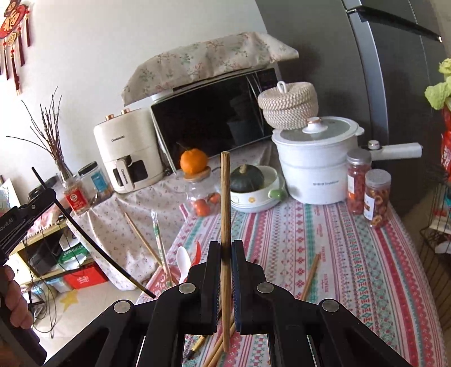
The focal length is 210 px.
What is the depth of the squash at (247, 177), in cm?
60.0
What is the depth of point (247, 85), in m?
0.659
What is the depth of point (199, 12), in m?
0.753
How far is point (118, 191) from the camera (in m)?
0.755
